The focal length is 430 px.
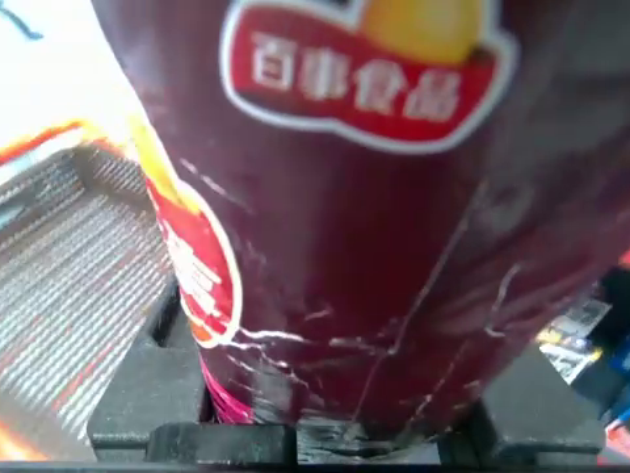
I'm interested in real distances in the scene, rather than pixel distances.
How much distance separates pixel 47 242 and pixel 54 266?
0.041 meters

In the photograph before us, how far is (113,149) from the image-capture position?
594 millimetres

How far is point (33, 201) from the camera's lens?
0.554 meters

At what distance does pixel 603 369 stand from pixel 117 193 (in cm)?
80.5

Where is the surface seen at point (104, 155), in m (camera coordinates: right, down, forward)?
(-0.301, -0.115, 0.596)

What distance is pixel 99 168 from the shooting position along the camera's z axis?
0.607 m

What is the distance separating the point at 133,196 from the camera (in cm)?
60.5

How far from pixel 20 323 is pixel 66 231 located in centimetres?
13.7

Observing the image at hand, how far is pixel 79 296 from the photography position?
501 millimetres

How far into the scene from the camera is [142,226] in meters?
0.575

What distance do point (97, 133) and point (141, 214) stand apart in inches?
5.65

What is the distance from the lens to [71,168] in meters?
0.591

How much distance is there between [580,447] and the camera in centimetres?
7.2

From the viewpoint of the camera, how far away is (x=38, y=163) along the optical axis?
0.550 meters

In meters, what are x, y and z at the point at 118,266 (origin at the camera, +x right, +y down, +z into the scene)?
(-0.252, 0.038, 0.535)

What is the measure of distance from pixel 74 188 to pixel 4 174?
0.317ft

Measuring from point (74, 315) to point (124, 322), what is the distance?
0.061 meters

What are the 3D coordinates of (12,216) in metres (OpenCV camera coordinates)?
(-0.396, -0.027, 0.533)
